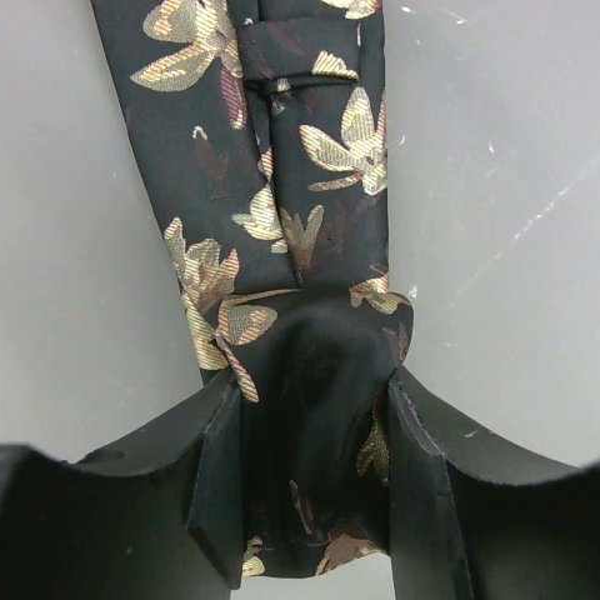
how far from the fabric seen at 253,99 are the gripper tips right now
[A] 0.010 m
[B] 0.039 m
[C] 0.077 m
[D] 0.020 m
C
